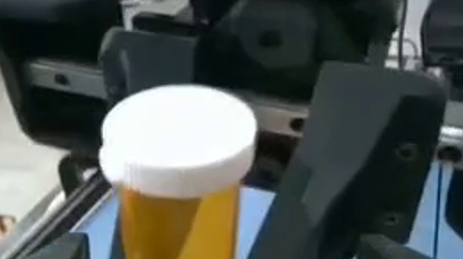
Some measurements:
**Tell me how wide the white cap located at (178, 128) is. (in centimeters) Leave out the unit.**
2.6

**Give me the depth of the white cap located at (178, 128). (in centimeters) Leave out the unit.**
10.2

